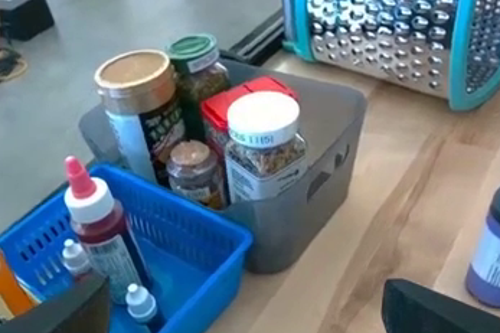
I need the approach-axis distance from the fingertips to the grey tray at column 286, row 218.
18.3cm
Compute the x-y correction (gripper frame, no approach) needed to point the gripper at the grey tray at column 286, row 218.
right 4.0cm, down 4.9cm
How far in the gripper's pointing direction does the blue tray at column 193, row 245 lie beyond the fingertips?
21.5cm
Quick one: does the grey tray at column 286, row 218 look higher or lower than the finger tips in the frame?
higher
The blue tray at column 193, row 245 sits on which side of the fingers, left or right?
left
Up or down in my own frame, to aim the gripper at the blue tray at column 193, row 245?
down
